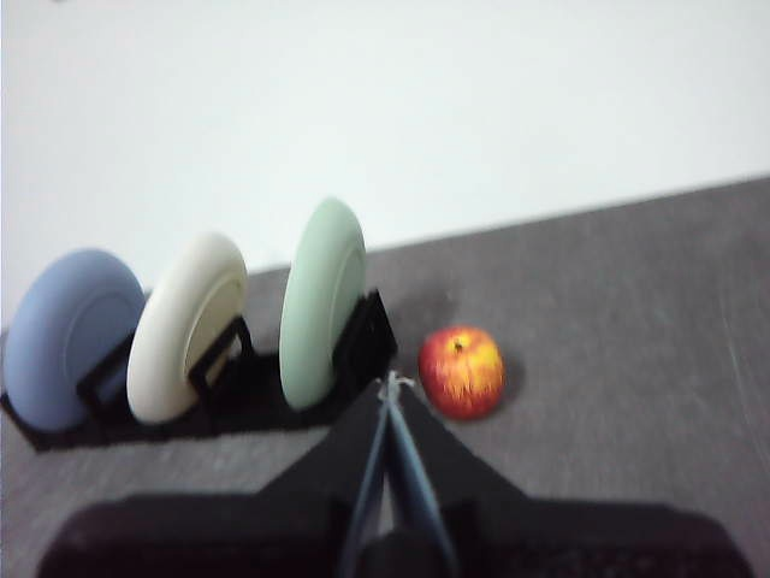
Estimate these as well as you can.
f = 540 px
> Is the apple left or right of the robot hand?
right
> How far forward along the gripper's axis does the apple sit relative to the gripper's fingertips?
25.7 centimeters
